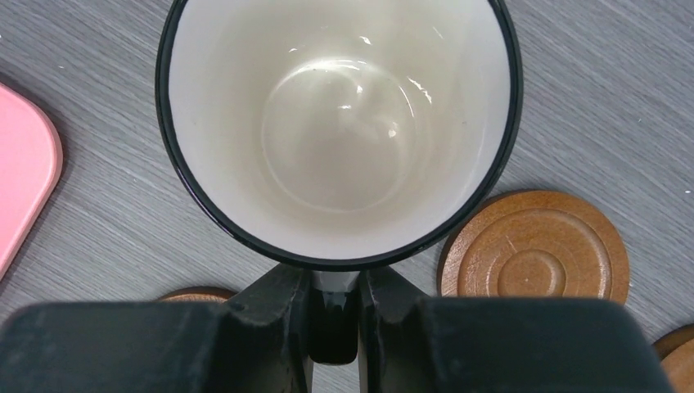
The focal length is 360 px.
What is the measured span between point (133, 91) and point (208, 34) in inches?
5.67

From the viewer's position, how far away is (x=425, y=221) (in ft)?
0.282

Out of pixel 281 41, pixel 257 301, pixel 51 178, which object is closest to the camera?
pixel 257 301

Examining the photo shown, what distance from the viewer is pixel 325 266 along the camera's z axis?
0.280ft

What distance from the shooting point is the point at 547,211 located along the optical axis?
0.201m

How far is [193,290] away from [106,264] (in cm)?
5.6

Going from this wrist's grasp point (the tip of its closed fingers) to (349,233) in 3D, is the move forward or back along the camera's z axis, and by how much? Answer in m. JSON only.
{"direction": "back", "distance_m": 0.059}

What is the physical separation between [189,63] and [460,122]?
0.069 metres

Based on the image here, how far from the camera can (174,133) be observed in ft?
0.274

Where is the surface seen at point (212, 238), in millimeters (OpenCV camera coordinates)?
(-78, 23, 213)

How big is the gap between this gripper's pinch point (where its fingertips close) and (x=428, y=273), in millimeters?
90

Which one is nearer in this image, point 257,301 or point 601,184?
point 257,301

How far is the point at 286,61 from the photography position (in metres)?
0.103

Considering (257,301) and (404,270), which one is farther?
(404,270)

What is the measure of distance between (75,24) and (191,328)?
0.778 ft

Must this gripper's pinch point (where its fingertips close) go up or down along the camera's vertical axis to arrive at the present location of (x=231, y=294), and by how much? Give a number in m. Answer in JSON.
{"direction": "down", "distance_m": 0.039}

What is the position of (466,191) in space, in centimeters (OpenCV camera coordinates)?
(3.0, -0.2, 8.4)

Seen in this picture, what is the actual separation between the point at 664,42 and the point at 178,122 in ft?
0.856

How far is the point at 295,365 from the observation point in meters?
0.082

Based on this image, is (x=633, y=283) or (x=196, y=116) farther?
(x=633, y=283)

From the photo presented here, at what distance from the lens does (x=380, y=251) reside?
0.283 ft

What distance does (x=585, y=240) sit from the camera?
0.665ft

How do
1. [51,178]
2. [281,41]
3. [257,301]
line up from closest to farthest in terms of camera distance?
[257,301] < [281,41] < [51,178]

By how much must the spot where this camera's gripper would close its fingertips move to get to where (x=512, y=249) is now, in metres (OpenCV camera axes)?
(0.102, 0.010, 0.056)

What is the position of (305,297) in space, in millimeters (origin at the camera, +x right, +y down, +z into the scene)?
(-10, 25, 92)

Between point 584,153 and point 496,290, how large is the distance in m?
0.096

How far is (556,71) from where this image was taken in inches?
7.93
